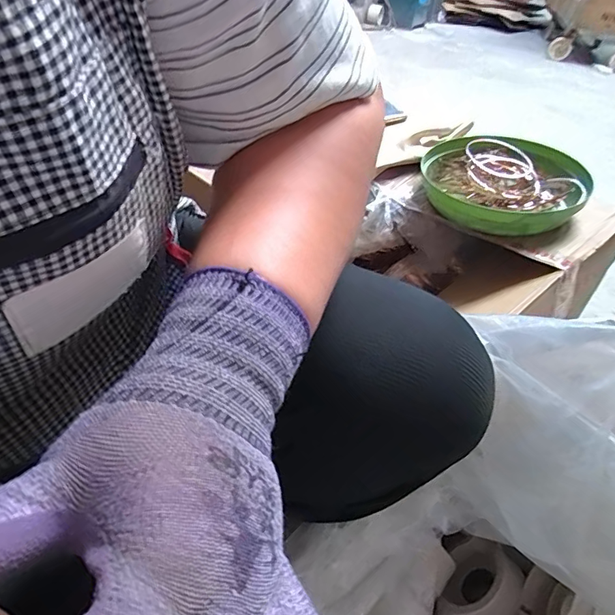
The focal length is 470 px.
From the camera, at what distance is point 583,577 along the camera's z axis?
0.322m

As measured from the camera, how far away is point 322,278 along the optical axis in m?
0.239

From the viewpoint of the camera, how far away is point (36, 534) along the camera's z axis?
14.0cm

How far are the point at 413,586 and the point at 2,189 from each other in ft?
1.502

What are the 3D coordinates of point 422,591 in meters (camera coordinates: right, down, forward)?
(0.107, 0.265, 0.434)

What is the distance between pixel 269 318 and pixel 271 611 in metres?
0.109

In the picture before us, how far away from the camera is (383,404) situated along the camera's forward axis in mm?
341

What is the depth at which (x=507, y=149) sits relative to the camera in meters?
0.714

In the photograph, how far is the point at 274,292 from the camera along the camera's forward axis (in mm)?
213

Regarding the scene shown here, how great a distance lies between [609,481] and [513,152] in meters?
0.553

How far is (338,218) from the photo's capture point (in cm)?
25.6

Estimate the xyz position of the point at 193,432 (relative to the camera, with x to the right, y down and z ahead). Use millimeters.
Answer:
(-37, 41, 151)

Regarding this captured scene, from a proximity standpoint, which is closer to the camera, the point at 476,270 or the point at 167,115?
the point at 167,115

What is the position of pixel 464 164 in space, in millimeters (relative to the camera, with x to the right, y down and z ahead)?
(235, -214, 699)

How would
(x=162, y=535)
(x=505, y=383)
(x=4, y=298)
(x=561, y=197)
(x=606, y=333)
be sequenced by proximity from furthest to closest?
(x=561, y=197) → (x=505, y=383) → (x=606, y=333) → (x=4, y=298) → (x=162, y=535)

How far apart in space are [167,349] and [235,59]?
0.137 m

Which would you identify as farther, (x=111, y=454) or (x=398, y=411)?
(x=398, y=411)

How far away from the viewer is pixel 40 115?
0.131 m

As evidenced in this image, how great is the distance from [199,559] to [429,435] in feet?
0.759

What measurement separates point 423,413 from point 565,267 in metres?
0.352

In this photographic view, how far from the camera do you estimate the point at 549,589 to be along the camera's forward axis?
0.463 m

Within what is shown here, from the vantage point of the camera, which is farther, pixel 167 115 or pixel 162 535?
pixel 167 115

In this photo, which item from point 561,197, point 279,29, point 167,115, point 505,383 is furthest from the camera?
point 561,197
